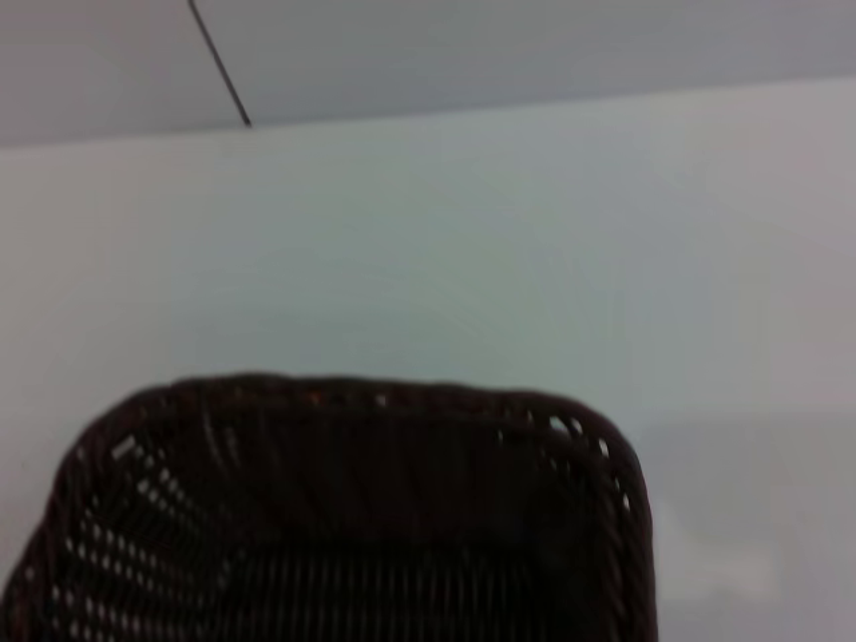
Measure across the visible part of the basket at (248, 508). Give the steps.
Real size ≈ 21.4 cm
Edges: (47, 508), (648, 508)
Size in the image = 648 - 47 = 601 px
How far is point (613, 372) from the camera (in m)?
0.386
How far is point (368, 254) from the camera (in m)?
0.440
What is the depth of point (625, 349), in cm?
39.3
